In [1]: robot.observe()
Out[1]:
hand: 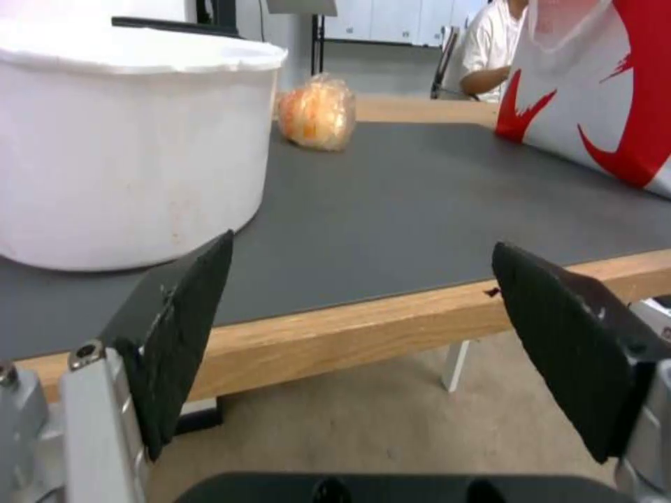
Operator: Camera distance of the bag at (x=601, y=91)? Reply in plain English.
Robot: It's about 0.425 meters away.
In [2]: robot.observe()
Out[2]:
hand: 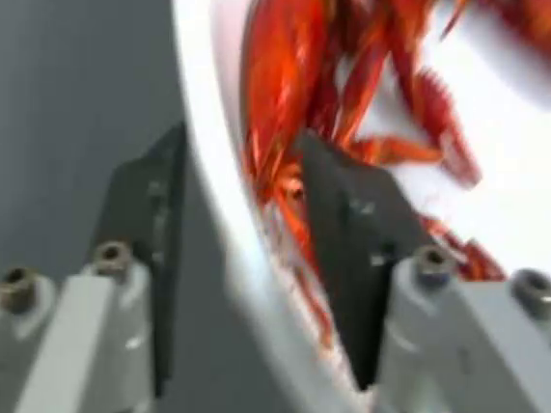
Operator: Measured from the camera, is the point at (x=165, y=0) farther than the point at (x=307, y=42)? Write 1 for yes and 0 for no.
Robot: 1
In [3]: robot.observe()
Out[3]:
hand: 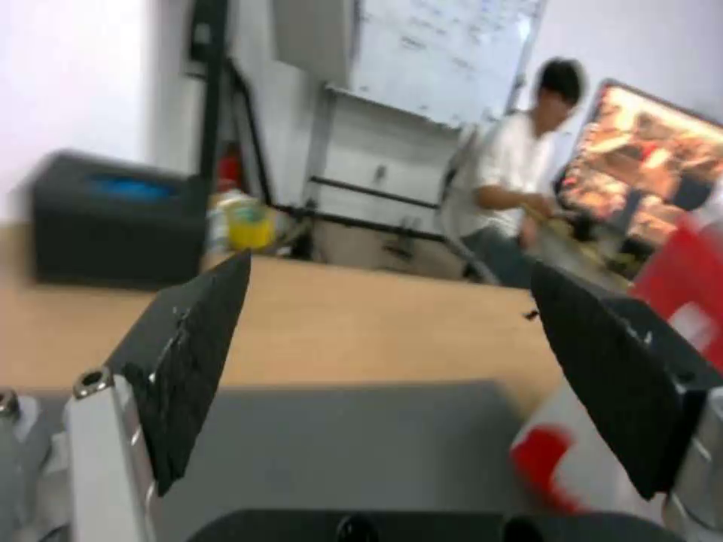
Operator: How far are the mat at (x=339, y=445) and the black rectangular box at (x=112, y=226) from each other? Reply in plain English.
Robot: About 0.345 meters, straight-line.
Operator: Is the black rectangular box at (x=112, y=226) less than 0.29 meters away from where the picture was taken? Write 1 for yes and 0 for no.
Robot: 0
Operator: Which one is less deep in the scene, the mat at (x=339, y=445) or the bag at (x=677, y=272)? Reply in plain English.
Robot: The bag is in front.
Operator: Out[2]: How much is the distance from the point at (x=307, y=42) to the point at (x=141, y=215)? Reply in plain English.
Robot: About 0.094 meters, straight-line.
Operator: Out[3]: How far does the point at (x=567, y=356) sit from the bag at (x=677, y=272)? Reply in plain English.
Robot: Somewhere around 0.289 meters.
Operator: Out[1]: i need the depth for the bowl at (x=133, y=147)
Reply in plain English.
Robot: 0.188 meters.
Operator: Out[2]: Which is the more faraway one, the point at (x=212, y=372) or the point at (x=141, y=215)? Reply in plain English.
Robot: The point at (x=212, y=372) is more distant.
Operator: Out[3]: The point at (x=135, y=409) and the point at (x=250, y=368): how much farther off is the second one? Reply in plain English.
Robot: Roughly 0.385 meters farther from the camera.
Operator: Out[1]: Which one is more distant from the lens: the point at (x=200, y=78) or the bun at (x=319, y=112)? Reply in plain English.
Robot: Probably the bun at (x=319, y=112).
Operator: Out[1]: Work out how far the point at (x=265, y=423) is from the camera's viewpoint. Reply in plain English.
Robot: 1.090 meters from the camera.
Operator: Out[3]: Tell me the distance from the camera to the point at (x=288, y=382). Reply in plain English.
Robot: It's about 0.461 meters away.
